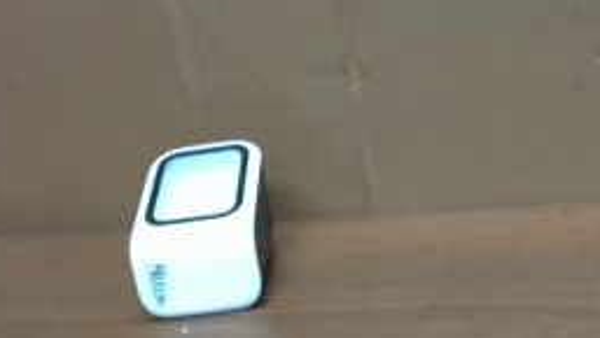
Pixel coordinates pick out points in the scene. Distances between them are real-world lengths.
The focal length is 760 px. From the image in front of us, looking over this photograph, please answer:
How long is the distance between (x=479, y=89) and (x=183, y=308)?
0.921 ft

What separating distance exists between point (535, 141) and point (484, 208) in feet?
0.236

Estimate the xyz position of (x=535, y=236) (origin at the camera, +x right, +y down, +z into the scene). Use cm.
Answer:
(17.9, 5.1, 55.9)

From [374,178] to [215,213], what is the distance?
0.532ft

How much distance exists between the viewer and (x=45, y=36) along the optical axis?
2.274 feet

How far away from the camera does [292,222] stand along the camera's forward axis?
2.216 ft

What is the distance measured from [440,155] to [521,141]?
67 mm

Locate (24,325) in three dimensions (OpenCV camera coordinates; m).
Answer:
(-0.207, 0.119, 0.585)

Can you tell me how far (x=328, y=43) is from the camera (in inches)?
24.29

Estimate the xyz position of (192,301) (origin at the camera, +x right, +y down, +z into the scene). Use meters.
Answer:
(-0.075, 0.095, 0.538)

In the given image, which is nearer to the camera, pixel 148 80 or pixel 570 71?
pixel 570 71

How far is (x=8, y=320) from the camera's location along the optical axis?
0.599 m

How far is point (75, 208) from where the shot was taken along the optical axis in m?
0.755

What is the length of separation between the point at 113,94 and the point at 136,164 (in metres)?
0.066

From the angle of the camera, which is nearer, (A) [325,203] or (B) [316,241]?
(B) [316,241]

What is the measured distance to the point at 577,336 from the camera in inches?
16.76

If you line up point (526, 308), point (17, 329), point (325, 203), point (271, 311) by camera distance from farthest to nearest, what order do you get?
point (325, 203), point (17, 329), point (271, 311), point (526, 308)

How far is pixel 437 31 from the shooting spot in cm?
58.7

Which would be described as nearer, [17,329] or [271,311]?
[271,311]

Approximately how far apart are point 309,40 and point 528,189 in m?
0.215

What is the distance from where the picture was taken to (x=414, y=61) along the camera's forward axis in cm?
60.0

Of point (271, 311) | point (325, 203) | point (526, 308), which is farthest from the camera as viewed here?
point (325, 203)

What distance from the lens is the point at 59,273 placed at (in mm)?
668
